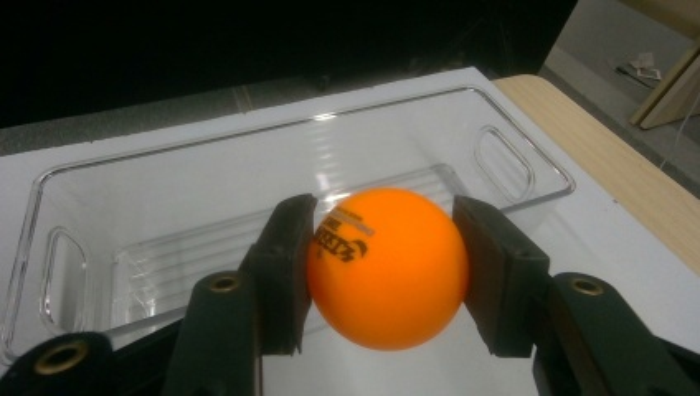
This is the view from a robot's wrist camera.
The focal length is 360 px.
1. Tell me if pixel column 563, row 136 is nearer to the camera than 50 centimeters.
Yes.
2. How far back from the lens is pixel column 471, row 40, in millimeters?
I'd say 1339 millimeters.
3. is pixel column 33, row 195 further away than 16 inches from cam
No.
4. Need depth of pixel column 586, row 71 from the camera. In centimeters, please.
Pixel column 586, row 71 sits about 170.3 centimeters away.
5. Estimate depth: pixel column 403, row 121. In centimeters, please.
Estimated at 23.7 centimeters.
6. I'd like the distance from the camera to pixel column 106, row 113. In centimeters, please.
About 125.3 centimeters.
